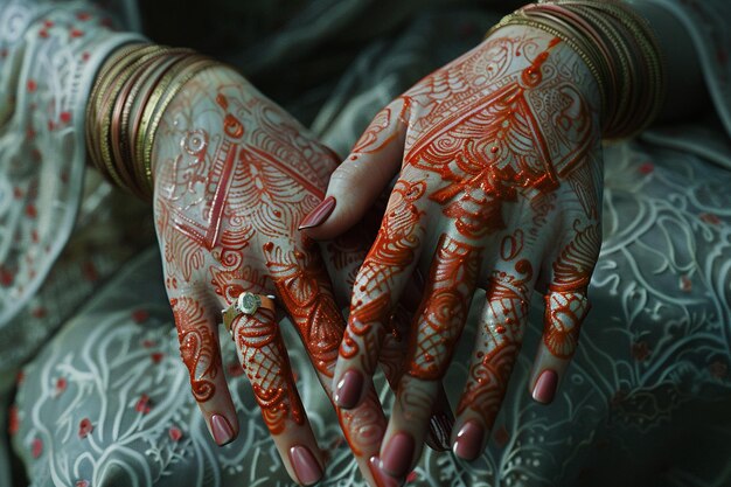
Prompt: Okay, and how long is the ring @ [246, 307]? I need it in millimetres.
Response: 20 millimetres

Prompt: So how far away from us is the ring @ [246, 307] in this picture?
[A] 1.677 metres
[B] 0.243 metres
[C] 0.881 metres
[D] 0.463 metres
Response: [D]

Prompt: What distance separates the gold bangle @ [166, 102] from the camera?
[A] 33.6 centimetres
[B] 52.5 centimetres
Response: [B]

